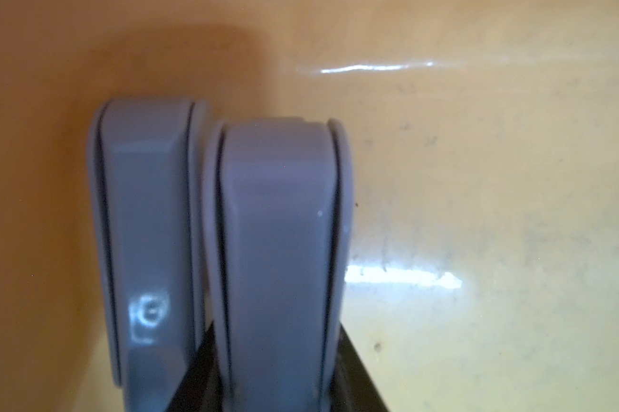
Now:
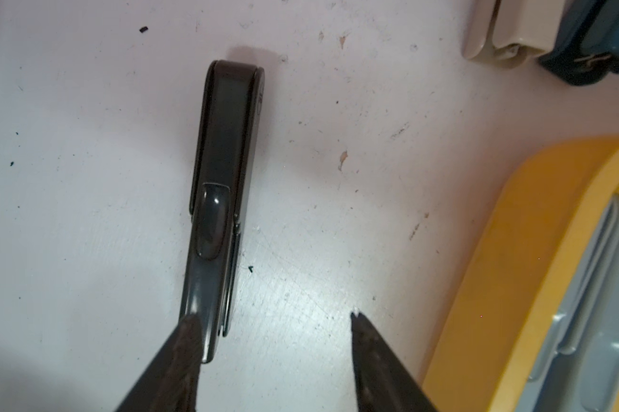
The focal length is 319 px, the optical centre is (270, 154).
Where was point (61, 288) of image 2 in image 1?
out of view
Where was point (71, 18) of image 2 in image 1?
out of view
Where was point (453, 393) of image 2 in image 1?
out of view
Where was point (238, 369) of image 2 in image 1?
out of view
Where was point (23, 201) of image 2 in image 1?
out of view
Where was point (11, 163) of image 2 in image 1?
out of view
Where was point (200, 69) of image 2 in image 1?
out of view
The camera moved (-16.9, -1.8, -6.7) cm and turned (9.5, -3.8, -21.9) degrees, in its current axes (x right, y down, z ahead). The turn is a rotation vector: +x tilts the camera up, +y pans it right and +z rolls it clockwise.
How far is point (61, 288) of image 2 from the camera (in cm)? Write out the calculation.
In image 1: out of view, so can't triangulate
Depth by eye ≈ 19.7 cm
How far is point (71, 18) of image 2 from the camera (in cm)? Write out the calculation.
In image 1: out of view, so can't triangulate
Depth by eye ≈ 18.9 cm
